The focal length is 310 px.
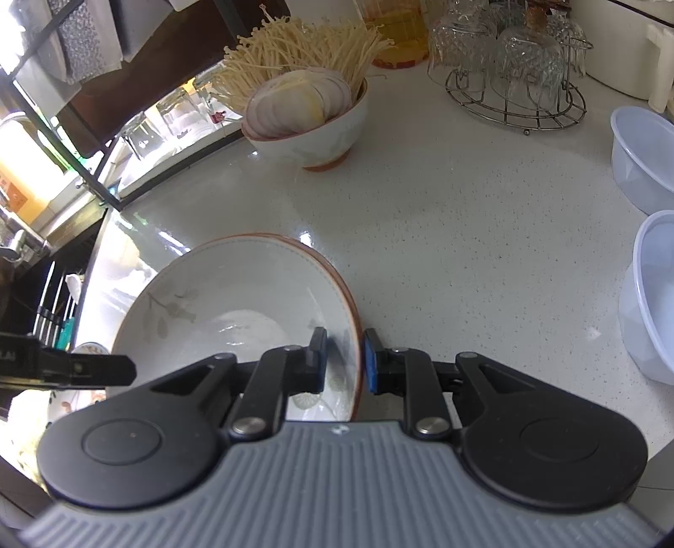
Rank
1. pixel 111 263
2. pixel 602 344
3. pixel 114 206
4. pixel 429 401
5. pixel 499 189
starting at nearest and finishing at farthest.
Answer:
1. pixel 429 401
2. pixel 602 344
3. pixel 499 189
4. pixel 111 263
5. pixel 114 206

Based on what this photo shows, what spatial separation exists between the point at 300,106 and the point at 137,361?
0.700ft

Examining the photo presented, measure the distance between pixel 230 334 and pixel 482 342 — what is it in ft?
0.526

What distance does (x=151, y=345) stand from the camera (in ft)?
0.591

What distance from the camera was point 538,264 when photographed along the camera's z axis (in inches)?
7.11

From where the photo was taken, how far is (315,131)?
0.216 m

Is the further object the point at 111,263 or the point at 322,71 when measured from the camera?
the point at 111,263

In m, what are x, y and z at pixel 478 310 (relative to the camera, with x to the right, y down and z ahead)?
(0.086, 0.033, 0.179)

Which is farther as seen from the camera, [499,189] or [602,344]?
[499,189]

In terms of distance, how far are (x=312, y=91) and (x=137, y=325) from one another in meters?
0.205

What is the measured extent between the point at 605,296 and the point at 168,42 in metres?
0.500

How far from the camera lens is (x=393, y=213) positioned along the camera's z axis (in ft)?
0.776

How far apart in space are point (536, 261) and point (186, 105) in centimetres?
45.1

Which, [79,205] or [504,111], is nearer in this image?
[504,111]

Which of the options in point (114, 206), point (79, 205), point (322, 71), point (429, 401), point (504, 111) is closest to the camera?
point (429, 401)

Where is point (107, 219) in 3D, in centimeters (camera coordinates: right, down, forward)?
(-37.6, -6.2, 39.7)

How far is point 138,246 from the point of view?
32.2 centimetres

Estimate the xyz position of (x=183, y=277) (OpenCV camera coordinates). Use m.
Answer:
(-0.106, 0.013, 0.191)

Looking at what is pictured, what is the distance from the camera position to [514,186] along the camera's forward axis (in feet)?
0.715

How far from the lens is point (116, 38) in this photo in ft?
0.705

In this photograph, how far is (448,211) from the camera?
8.80 inches

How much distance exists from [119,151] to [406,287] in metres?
0.574

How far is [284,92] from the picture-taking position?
0.200 m
